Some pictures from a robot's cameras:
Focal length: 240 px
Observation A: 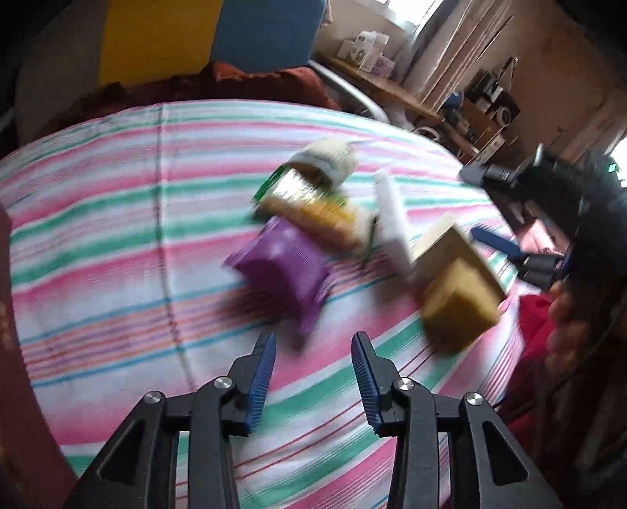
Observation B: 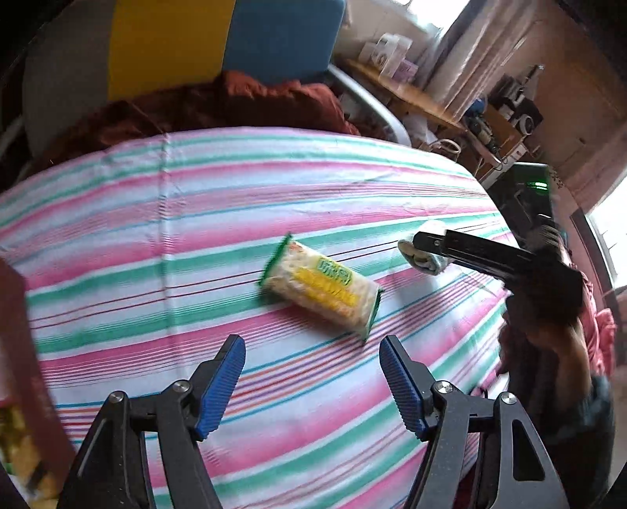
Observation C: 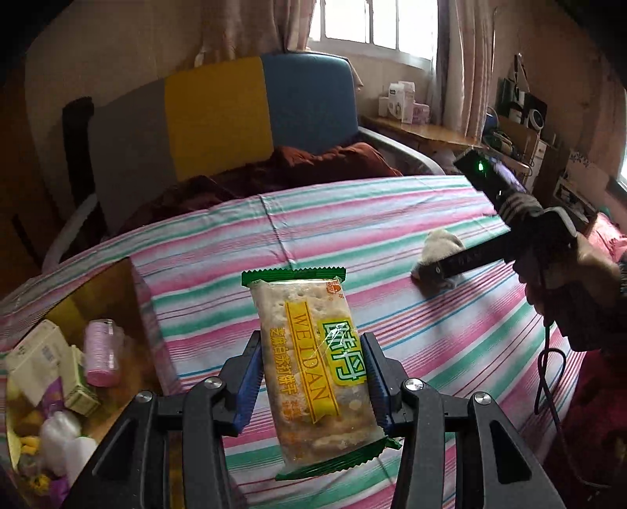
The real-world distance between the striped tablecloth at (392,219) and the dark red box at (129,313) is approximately 0.382 m.
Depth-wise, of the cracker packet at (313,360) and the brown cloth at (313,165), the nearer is the cracker packet.
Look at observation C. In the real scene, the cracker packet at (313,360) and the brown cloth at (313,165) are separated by 0.538 m, point to point.
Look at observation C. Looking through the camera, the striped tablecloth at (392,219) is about 0.348 m away.
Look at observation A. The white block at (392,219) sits 0.202 m from the camera.
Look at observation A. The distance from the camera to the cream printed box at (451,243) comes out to 0.193 m.
